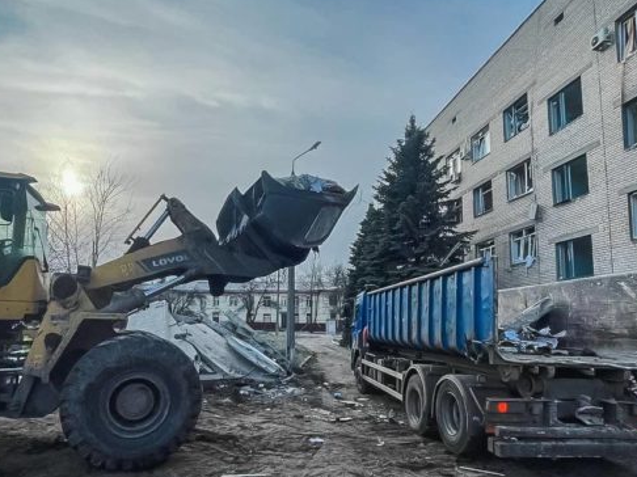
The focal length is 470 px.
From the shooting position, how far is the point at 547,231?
18241 mm

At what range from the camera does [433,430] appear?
6.51m

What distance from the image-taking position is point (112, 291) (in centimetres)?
560

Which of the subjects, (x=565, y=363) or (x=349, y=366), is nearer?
(x=565, y=363)

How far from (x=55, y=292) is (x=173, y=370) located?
5.34ft

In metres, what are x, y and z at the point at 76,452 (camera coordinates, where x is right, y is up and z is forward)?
(-2.60, -2.30, 4.70)

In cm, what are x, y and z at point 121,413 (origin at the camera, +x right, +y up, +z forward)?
(-210, -187, 473)

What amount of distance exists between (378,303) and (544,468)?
17.1ft

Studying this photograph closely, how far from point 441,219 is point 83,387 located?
16533mm

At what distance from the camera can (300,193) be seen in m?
5.52

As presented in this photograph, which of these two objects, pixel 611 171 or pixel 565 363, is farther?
pixel 611 171

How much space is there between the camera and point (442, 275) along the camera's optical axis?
6.64 m

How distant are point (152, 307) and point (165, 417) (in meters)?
9.29

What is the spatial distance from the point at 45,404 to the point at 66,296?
47.5 inches

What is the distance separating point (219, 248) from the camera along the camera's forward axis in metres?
5.81

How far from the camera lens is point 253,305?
55.4 meters

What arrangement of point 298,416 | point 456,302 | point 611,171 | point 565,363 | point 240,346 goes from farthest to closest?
1. point 611,171
2. point 240,346
3. point 298,416
4. point 456,302
5. point 565,363

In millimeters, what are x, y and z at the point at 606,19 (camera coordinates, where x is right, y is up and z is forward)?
(9309, 7020, 16440)

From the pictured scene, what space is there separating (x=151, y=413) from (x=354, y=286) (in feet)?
55.6

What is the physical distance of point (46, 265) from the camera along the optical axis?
20.2 ft

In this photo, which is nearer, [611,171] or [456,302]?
[456,302]

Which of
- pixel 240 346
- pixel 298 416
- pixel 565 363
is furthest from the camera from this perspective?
pixel 240 346

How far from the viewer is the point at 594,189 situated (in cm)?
1617
